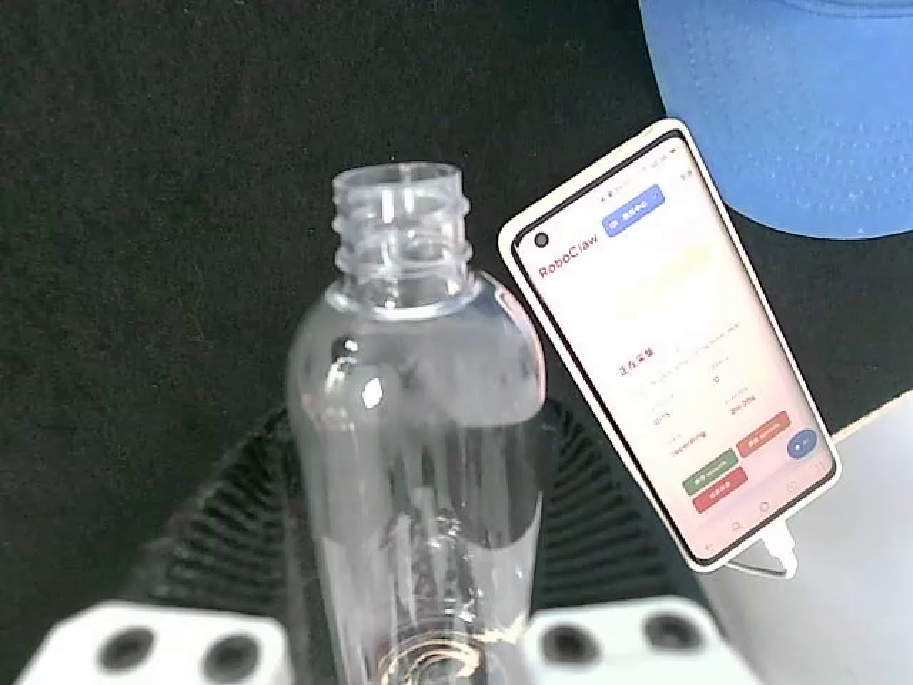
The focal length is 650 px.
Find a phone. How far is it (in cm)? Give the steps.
Location: (671, 344)
Edges: (600, 419), (776, 319)
Span in the image = √((776 − 600)² + (419 − 319)²) = 202 px
True span ≈ 7.5 cm
Distance = focal length × true span ÷ span in the image = 650 × 7.5 ÷ 202 = 24.1 cm
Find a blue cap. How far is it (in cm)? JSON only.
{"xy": [785, 100], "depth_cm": 20.8}
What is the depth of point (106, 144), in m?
0.189
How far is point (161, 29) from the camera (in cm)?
18.6
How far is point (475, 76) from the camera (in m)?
0.205
